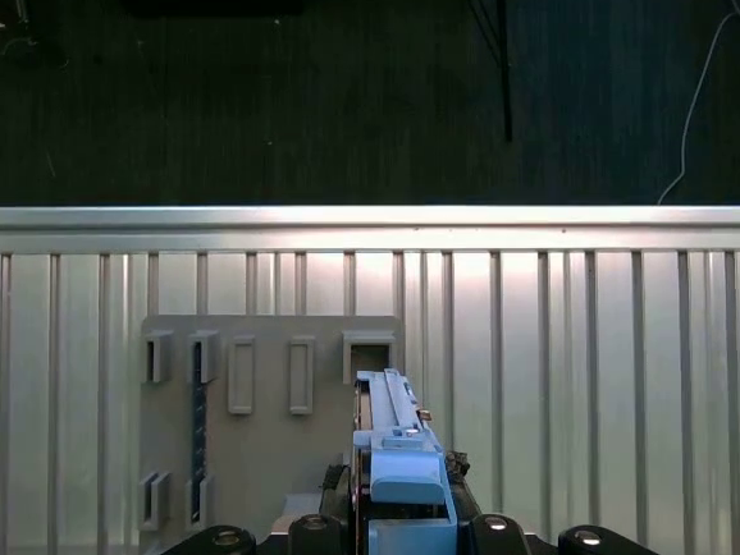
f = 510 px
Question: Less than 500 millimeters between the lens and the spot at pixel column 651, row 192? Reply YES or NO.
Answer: NO

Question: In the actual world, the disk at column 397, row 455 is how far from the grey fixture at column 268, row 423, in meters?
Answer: 0.28 meters

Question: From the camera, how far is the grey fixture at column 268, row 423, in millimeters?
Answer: The camera is 393 millimeters from the grey fixture at column 268, row 423.

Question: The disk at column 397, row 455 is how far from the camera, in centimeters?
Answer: The depth is 13 centimeters.

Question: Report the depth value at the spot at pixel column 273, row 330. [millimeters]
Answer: The depth is 395 millimeters.

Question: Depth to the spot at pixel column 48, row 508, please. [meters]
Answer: Approximately 0.40 meters.

